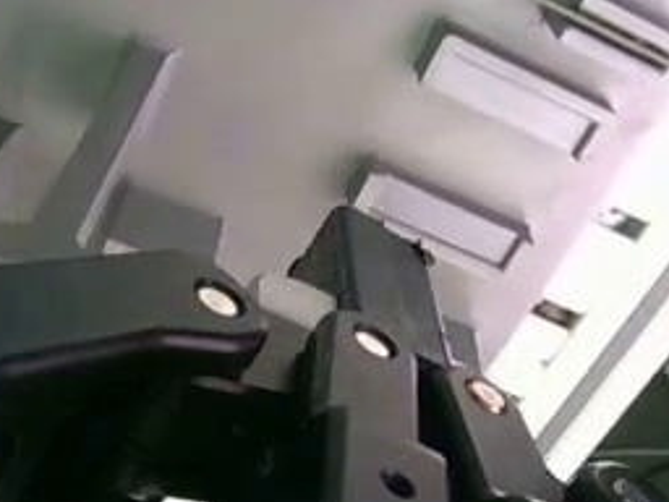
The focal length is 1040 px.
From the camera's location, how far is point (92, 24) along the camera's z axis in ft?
1.02

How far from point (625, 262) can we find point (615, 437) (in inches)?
44.25

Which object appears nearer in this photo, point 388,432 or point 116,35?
point 388,432

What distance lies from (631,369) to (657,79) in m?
0.11

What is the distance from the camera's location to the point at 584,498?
0.12 m

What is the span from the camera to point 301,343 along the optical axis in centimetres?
12.8

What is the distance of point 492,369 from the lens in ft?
1.23

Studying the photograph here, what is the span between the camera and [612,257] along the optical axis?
13.95 inches

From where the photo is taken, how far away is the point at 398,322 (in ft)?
0.46

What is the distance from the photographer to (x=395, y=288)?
150 millimetres

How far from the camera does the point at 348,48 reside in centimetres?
31.3

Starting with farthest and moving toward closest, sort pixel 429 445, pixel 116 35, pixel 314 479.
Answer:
pixel 116 35, pixel 429 445, pixel 314 479

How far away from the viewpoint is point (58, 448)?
4.16 inches

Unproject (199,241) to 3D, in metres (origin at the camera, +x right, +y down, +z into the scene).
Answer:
(-0.042, -0.003, 0.324)

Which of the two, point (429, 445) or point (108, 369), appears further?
point (429, 445)

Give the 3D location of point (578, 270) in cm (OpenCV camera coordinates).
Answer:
(8.3, 0.7, 35.7)

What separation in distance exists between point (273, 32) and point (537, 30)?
7.7 cm

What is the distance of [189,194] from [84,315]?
23.5 cm

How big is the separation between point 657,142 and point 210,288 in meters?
0.25

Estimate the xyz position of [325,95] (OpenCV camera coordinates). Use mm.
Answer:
(-3, -47, 319)

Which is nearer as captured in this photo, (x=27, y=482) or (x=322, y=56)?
(x=27, y=482)

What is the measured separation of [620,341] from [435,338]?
0.812 ft

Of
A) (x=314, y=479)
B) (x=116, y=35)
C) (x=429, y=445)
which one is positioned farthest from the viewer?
(x=116, y=35)
